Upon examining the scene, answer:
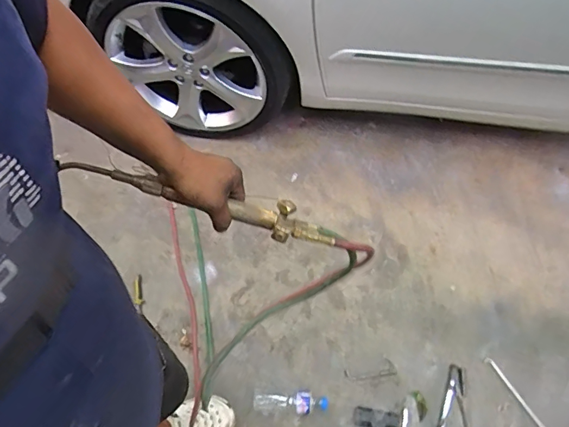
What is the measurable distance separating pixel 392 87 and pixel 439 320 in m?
0.74

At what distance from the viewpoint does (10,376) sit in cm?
23.7

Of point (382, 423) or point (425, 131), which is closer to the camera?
point (382, 423)

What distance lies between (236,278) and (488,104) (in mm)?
977

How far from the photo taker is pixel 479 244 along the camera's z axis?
1.47 meters

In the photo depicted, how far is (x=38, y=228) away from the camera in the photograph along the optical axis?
0.24 m

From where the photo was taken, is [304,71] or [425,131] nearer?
[304,71]

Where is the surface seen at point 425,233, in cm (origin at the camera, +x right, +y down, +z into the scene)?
(47.8, 6.7, 146.1)

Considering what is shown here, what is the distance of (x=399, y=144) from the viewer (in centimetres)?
163.8

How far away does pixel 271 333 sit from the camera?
4.440ft

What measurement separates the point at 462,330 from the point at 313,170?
0.74 meters

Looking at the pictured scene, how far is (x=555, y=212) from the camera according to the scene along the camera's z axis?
5.118ft

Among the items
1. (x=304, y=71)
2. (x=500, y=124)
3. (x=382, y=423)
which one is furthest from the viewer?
(x=500, y=124)

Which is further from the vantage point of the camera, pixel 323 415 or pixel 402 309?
pixel 402 309

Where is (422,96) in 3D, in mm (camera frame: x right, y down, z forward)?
(425, -362, 1336)

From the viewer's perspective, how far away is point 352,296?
54.52 inches

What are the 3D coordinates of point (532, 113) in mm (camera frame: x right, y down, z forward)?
(800, -321, 1393)

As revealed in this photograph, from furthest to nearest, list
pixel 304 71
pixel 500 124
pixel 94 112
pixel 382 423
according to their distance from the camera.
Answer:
pixel 500 124
pixel 304 71
pixel 382 423
pixel 94 112

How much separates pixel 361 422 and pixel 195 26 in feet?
4.22

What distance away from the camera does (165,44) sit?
1354mm

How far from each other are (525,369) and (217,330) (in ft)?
3.07

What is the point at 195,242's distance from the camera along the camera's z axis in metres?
1.51

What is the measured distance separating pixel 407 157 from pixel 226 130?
690mm
